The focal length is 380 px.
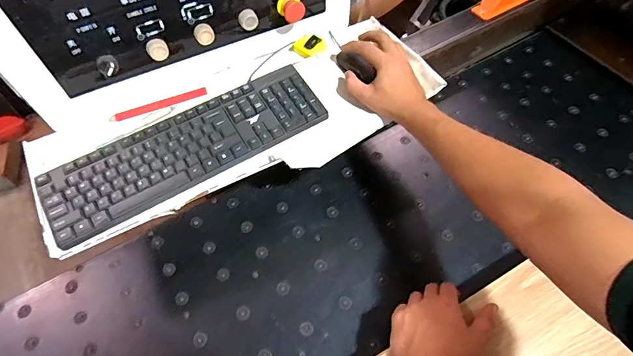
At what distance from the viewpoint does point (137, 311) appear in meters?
0.615

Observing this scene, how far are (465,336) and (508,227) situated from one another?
15.4cm

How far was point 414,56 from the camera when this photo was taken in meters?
0.673

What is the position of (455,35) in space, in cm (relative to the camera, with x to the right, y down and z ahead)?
(31.7, -32.5, 86.8)

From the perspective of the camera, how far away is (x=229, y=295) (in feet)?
2.056

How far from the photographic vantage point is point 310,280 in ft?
2.096

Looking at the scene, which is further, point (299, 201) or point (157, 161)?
point (299, 201)

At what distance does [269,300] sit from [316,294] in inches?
3.08

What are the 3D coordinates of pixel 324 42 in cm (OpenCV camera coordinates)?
(1.5, -24.9, 69.7)

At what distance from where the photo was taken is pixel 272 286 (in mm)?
633

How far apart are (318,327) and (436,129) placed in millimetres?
351

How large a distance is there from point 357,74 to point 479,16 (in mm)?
411

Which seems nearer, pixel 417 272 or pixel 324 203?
pixel 417 272

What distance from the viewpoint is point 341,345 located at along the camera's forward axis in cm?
58.3

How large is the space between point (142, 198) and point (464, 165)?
0.441m

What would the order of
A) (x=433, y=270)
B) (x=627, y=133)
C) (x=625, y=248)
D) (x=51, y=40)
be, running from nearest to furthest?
(x=625, y=248) → (x=51, y=40) → (x=433, y=270) → (x=627, y=133)

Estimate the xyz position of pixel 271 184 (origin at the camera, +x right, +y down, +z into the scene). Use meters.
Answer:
(-0.086, 0.012, 0.727)

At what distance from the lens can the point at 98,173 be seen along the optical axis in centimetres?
55.1

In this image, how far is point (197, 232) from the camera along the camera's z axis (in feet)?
2.246

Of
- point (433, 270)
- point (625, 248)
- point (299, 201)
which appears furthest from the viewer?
point (299, 201)

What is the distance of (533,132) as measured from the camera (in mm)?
816

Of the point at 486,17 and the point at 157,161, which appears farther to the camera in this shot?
the point at 486,17
